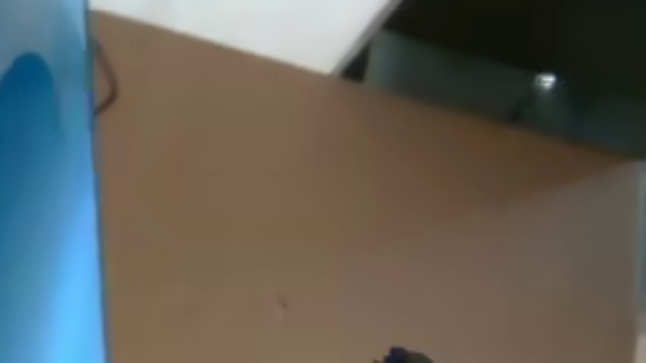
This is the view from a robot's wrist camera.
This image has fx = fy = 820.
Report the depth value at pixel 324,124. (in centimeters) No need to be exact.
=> 102cm
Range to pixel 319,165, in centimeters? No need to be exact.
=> 101cm
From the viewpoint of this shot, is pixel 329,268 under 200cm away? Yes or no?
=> yes
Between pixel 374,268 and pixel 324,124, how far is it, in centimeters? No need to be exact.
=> 18cm
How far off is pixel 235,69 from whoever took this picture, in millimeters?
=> 1008mm
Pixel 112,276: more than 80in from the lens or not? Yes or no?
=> no
